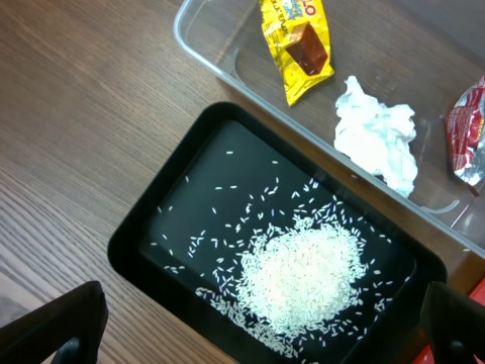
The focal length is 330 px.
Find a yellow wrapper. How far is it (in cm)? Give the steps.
Position in the image: (288, 14)
Opposite edges: (271, 53), (330, 40)
Apparent size = √((330 - 271)² + (53 - 40)²) = 60 px
Actual size ≈ 5.4 cm
Depth = focal length × actual size / apparent size = 330 × 5.4 / 60 = 29.7 cm
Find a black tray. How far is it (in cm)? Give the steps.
Position in the image: (229, 153)
Opposite edges: (217, 344), (337, 182)
Apparent size = √((337 - 217)² + (344 - 182)²) = 202 px
Actual size ≈ 20.2 cm
Depth = focal length × actual size / apparent size = 330 × 20.2 / 202 = 33.0 cm
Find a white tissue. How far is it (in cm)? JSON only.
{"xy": [375, 127], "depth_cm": 29.6}
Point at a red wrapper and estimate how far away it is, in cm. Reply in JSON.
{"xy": [481, 116], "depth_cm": 27.7}
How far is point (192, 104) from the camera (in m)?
0.33
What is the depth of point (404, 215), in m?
0.33
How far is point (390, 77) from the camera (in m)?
0.33
